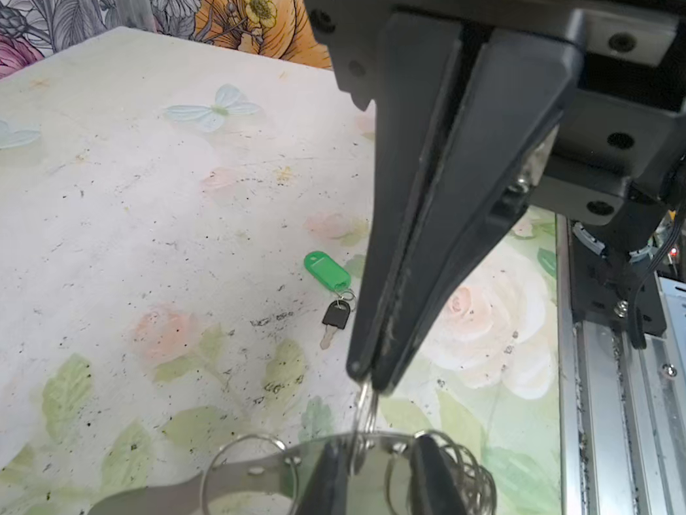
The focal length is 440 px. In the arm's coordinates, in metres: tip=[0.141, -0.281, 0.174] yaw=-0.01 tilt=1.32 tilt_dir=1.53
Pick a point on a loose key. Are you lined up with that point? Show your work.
Loose key: pixel (335, 315)
Spot straight below the gripper: below the picture
Offset right in the picture ≈ -0.022 m
Offset up in the picture ≈ 0.172 m
Picture right, in the arm's axes = (cos(yaw), sin(yaw)) = (cos(-0.01), sin(-0.01)) = (1.000, -0.010)
Picture up, in the arm's axes = (-sin(yaw), cos(yaw)) = (0.010, 1.000)
Move = offset right · picture right + offset up · picture up = -0.022 · (1.000, -0.010) + 0.172 · (0.010, 1.000) = (-0.020, 0.172) m
Target = tip + move = (0.141, -0.281) + (-0.020, 0.172) = (0.121, -0.109) m
Distance to move = √((-0.020)² + 0.172²) = 0.173 m
Lined up (within 0.02 m)? 0.173 ≥ 0.02, so no
